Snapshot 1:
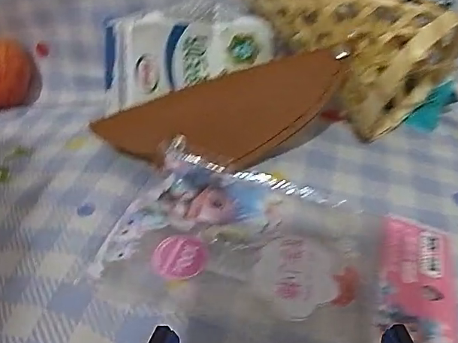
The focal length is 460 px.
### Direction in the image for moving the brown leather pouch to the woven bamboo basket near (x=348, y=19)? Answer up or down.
up

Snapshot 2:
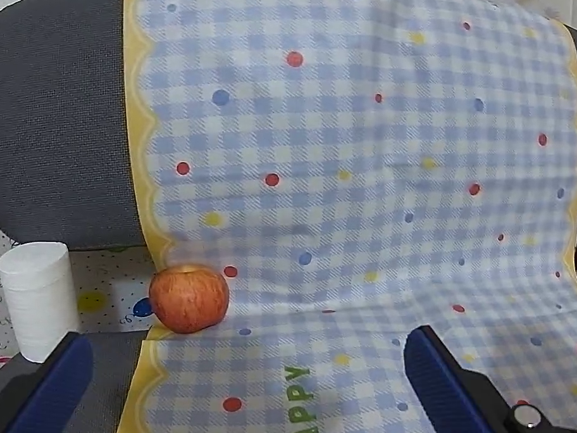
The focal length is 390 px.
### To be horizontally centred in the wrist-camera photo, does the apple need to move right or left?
right

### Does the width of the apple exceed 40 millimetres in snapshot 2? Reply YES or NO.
YES.

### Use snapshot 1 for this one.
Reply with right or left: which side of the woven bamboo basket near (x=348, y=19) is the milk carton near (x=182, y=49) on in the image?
left

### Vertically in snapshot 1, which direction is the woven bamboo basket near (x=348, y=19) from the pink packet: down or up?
up

